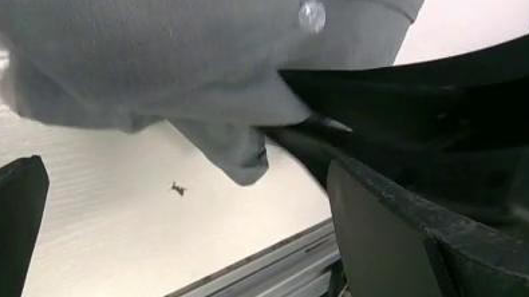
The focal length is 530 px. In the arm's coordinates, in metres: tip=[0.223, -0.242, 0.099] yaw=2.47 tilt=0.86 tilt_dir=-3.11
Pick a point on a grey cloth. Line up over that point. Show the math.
Grey cloth: pixel (146, 3)
Spot straight below the gripper: (80, 111)
Gap right in the image ≈ 0.015 m
Gap up in the image ≈ 0.040 m
Image right, in the arm's axes = (cos(yaw), sin(yaw)) = (cos(2.47), sin(2.47)) = (-0.783, 0.622)
Image up, in the arm's axes = (-sin(yaw), cos(yaw)) = (-0.622, -0.783)
Move = gap right × image right + gap up × image up = 0.015 × (-0.783, 0.622) + 0.040 × (-0.622, -0.783) = (-0.037, -0.022) m
Target = tip + move = (0.223, -0.242) + (-0.037, -0.022) = (0.186, -0.264) m
Length of the move = √((-0.037)² + (-0.022)²) = 0.043 m
Already lined up (within 0.02 m)? 0.043 ≥ 0.02, so no
